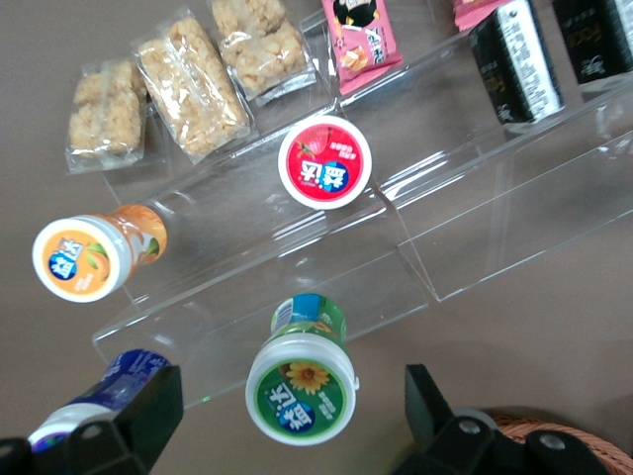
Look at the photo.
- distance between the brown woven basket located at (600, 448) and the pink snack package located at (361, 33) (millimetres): 465
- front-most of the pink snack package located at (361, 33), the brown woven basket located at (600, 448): pink snack package
